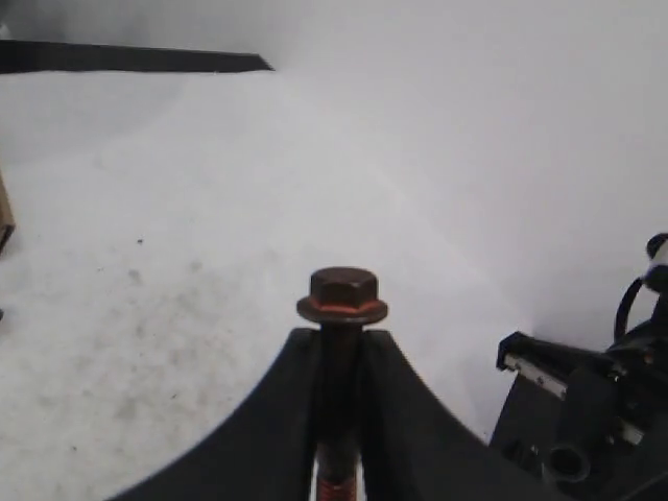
Input: Point [164, 130] farther than point [282, 452] by?
Output: 52.6 cm
Input: Does the reddish-brown bolt @ [341, 296] lie farther from the camera than point [164, 64]?
Output: no
Input: Depth reading at point [118, 463]?
Output: 32.3 cm
